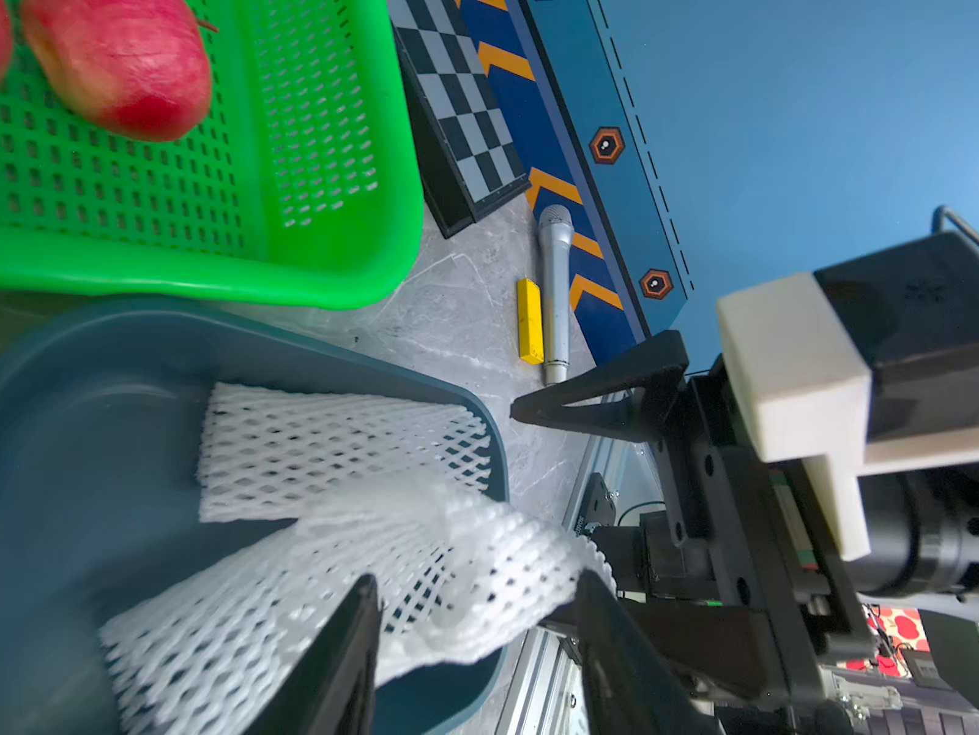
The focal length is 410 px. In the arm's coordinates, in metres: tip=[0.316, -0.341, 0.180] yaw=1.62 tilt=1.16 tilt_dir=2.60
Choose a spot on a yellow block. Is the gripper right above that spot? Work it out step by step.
Yellow block: pixel (528, 292)
Spot straight below the gripper: (245, 575)
Offset right in the image ≈ 0.273 m
Offset up in the image ≈ 0.264 m
Image right, in the arm's axes = (cos(yaw), sin(yaw)) = (cos(1.62), sin(1.62)) = (-0.049, 0.999)
Image up, in the arm's axes = (-sin(yaw), cos(yaw)) = (-0.999, -0.049)
Move = offset right × image right + offset up × image up = 0.273 × (-0.049, 0.999) + 0.264 × (-0.999, -0.049) = (-0.277, 0.260) m
New position = tip + move = (0.316, -0.341) + (-0.277, 0.260) = (0.039, -0.081) m
Length of the move = √((-0.277)² + 0.260²) = 0.380 m
Lined up (within 0.02 m)? 0.380 ≥ 0.02, so no
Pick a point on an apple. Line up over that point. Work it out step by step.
Apple: pixel (120, 52)
Spot straight below the gripper: (245, 575)
Offset right in the image ≈ -0.089 m
Offset up in the image ≈ 0.173 m
Image right, in the arm's axes = (cos(yaw), sin(yaw)) = (cos(1.62), sin(1.62)) = (-0.049, 0.999)
Image up, in the arm's axes = (-sin(yaw), cos(yaw)) = (-0.999, -0.049)
Move = offset right × image right + offset up × image up = -0.089 × (-0.049, 0.999) + 0.173 × (-0.999, -0.049) = (-0.168, -0.097) m
New position = tip + move = (0.316, -0.341) + (-0.168, -0.097) = (0.148, -0.438) m
Length of the move = √((-0.168)² + (-0.097)²) = 0.194 m
Lined up before the move (within 0.02 m)? 0.194 ≥ 0.02, so no
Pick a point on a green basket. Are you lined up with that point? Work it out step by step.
Green basket: pixel (271, 210)
Spot straight below the gripper: (245, 575)
Offset right in the image ≈ -0.009 m (as if seen from straight overhead; perspective puts the point's pixel right of the landing spot)
Offset up in the image ≈ 0.182 m
Image right, in the arm's axes = (cos(yaw), sin(yaw)) = (cos(1.62), sin(1.62)) = (-0.049, 0.999)
Image up, in the arm's axes = (-sin(yaw), cos(yaw)) = (-0.999, -0.049)
Move = offset right × image right + offset up × image up = -0.009 × (-0.049, 0.999) + 0.182 × (-0.999, -0.049) = (-0.181, -0.018) m
New position = tip + move = (0.316, -0.341) + (-0.181, -0.018) = (0.135, -0.359) m
Length of the move = √((-0.181)² + (-0.018)²) = 0.182 m
Lined up (within 0.02 m)? 0.182 ≥ 0.02, so no
